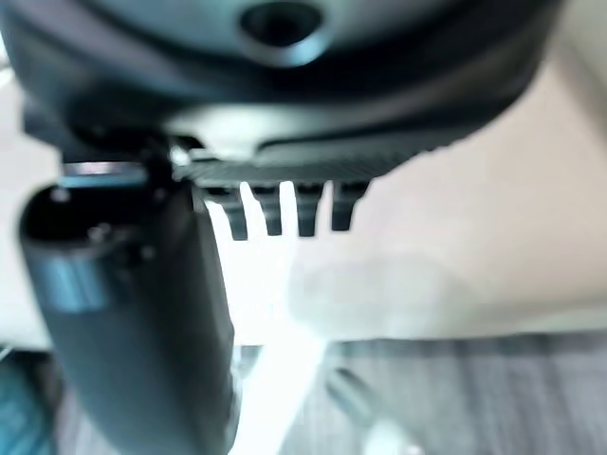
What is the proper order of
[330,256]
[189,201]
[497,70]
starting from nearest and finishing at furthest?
1. [497,70]
2. [189,201]
3. [330,256]

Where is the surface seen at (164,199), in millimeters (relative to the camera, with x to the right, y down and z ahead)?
(-31, -8, 63)

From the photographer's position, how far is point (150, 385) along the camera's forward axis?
0.07 metres

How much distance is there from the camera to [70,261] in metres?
0.05

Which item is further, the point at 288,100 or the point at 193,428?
the point at 193,428

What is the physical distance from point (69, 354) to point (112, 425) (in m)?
0.03

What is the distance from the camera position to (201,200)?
0.08 m

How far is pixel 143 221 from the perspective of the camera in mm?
59

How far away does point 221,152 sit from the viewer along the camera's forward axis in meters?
0.06

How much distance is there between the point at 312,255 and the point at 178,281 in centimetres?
16.7

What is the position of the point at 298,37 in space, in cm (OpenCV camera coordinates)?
(-0.1, -3.1, 4.5)

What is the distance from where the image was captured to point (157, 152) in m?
0.06

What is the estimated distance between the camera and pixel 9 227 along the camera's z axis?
318 mm

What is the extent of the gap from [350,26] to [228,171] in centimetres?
3.9

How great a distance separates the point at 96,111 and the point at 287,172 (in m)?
0.04

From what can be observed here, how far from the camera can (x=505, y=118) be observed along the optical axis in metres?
0.22

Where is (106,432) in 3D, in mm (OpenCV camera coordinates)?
(-54, 53, 77)

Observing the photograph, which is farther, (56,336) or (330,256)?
(330,256)

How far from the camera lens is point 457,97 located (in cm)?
5.1

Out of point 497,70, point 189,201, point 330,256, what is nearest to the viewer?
point 497,70

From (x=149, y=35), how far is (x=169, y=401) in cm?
8.2
